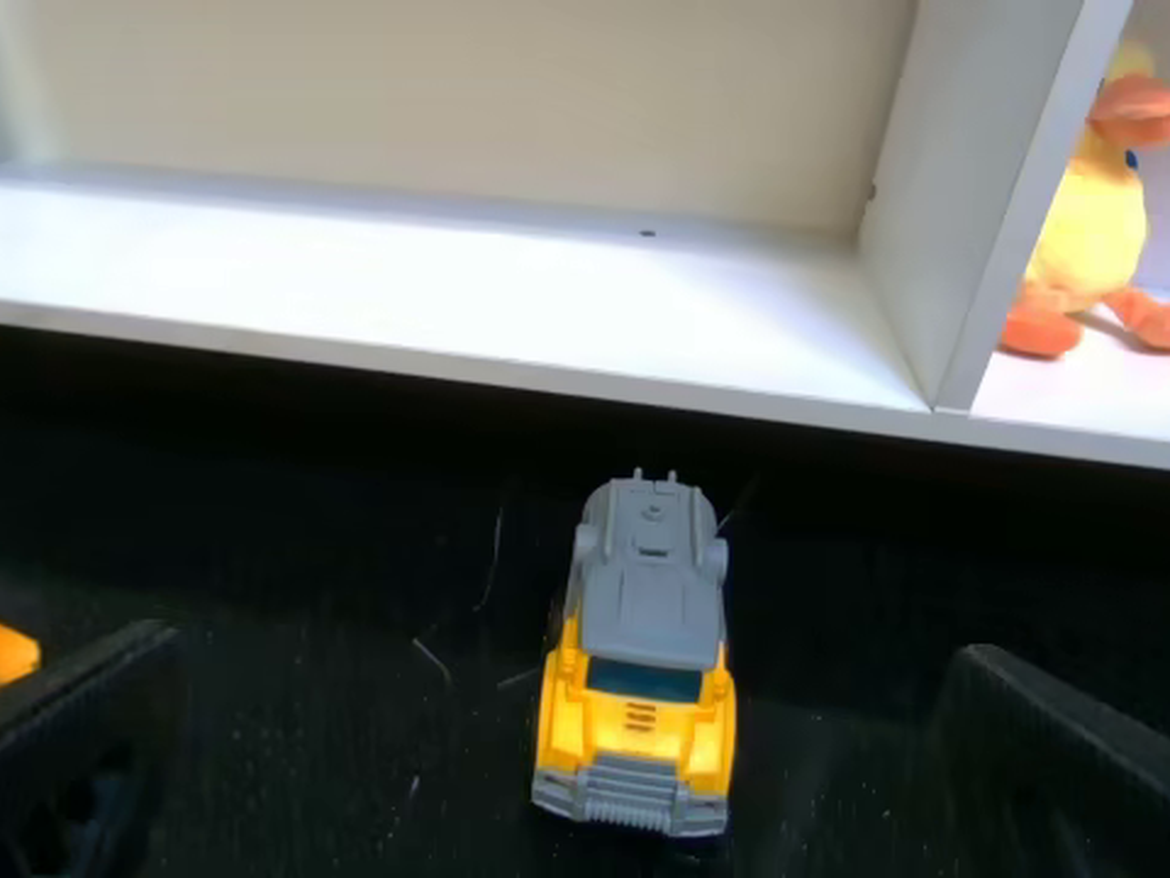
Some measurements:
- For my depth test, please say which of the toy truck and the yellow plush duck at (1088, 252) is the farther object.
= yellow plush duck
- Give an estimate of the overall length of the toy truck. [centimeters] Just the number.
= 10.8
